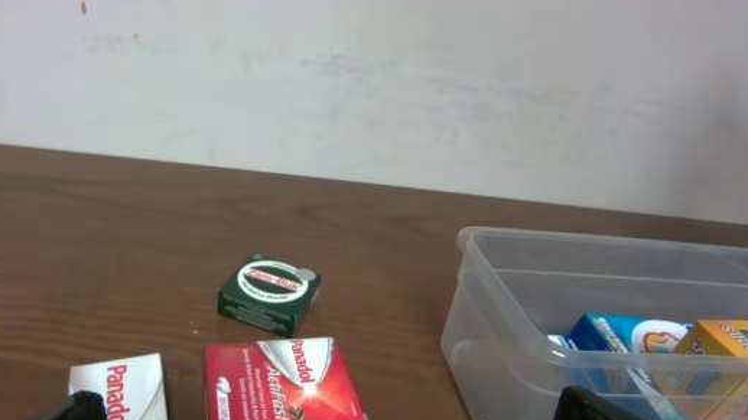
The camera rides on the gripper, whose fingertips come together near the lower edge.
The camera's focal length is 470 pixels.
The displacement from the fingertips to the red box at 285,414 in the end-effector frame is 1.9 cm left, 12.6 cm down and 12.3 cm forward.
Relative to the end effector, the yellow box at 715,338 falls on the right.
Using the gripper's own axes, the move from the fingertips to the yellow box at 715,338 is 24.7 cm right, 10.6 cm down and 16.5 cm forward.
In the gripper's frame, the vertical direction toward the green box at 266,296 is down.
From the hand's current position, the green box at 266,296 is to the left.
